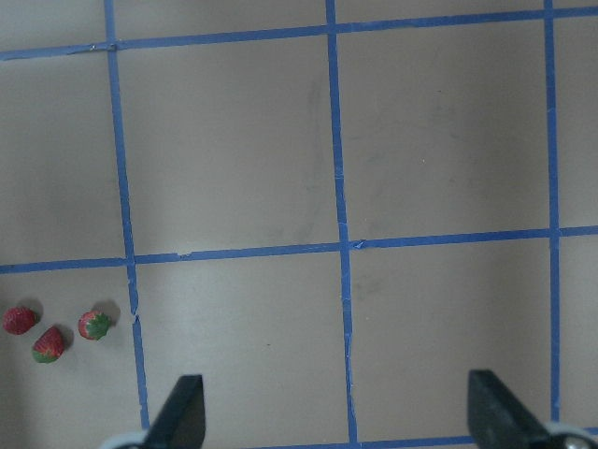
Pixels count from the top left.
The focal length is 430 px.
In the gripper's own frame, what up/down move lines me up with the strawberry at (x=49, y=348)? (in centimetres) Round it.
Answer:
The gripper's vertical error to the strawberry at (x=49, y=348), expressed in its own frame, is 11 centimeters down.
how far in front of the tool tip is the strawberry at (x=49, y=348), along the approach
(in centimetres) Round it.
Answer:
The approach-axis offset between the TCP and the strawberry at (x=49, y=348) is 30 centimeters.
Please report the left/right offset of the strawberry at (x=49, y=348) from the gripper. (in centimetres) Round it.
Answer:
Laterally, the strawberry at (x=49, y=348) lies away from the gripper tips by 29 centimeters to the left.
